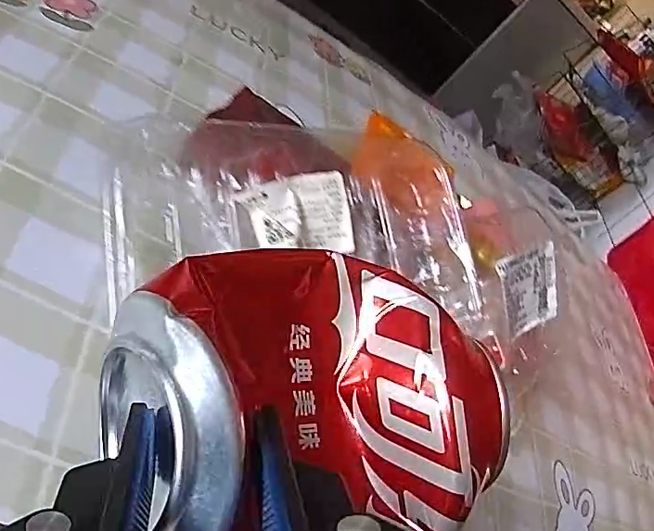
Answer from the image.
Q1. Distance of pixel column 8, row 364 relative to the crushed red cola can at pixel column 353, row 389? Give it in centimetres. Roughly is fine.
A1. My estimate is 13 centimetres.

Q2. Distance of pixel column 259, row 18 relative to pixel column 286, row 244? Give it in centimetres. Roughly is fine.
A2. My estimate is 35 centimetres.

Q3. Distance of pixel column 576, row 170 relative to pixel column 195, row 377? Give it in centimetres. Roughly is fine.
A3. My estimate is 176 centimetres.

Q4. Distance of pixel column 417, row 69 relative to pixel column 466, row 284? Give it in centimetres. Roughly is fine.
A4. My estimate is 202 centimetres.

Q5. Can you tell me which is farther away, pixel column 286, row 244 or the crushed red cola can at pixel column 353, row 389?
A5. Pixel column 286, row 244, it's more distant.

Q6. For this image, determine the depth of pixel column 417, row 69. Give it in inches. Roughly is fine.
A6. About 84 inches from the camera.

